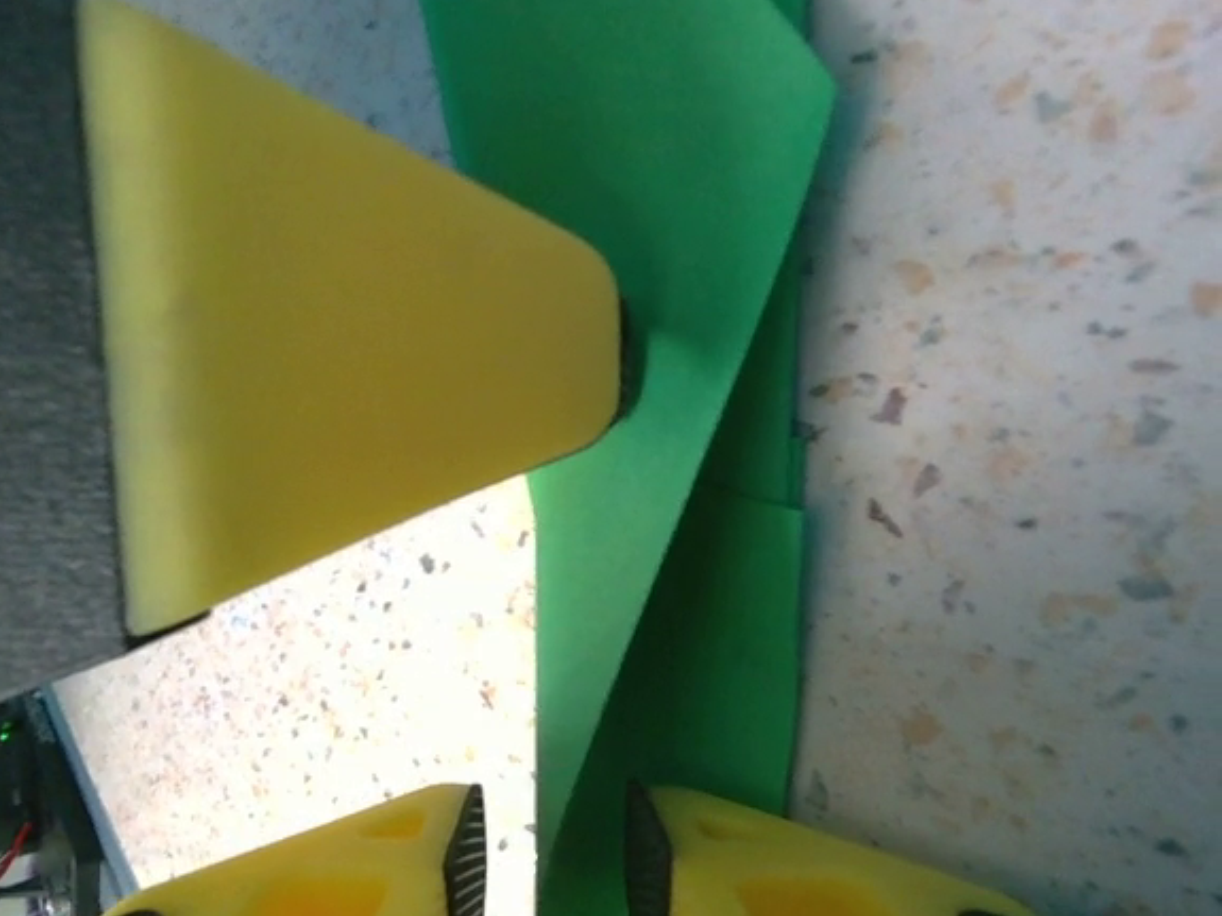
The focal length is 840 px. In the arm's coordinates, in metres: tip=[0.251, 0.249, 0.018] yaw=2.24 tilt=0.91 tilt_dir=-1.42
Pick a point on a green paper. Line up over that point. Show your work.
Green paper: pixel (657, 126)
Spot straight below the gripper: (577, 817)
Offset right in the image ~ 0.007 m
Offset up in the image ~ 0.076 m
Image right, in the arm's axes = (cos(yaw), sin(yaw)) = (cos(2.24), sin(2.24)) = (-0.620, 0.784)
Image up, in the arm's axes = (-sin(yaw), cos(yaw)) = (-0.784, -0.620)
Move = offset right * image right + offset up * image up = 0.007 * (-0.620, 0.784) + 0.076 * (-0.784, -0.620) = (-0.064, -0.042) m
New position = tip + move = (0.251, 0.249) + (-0.064, -0.042) = (0.187, 0.207) m
Length of the move = sqrt((-0.064)**2 + (-0.042)**2) = 0.077 m
Lined up before moving (within 0.02 m)? 0.077 >= 0.02, so no
